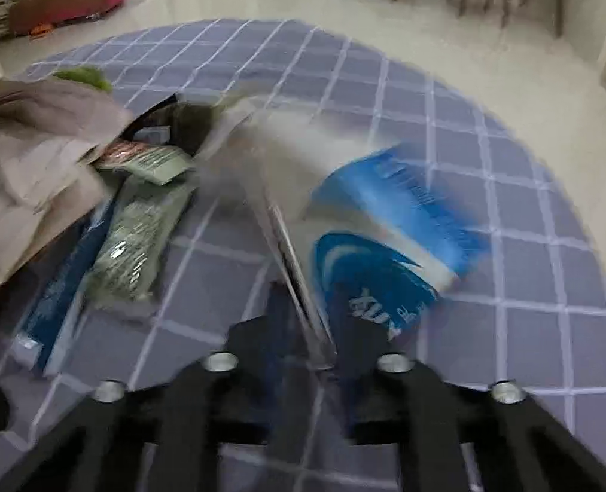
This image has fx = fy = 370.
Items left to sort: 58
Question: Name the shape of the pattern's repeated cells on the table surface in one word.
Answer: Square

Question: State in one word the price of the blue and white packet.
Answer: Unknown

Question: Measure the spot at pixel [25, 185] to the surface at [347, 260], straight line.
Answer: around 13.4 cm

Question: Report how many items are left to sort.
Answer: There are 58 items left to sort.

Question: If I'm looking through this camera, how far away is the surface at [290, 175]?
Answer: around 11.3 cm

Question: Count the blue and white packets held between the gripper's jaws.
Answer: There is one blue and white packet between the jaws.

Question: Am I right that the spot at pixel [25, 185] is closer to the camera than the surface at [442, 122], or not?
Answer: yes

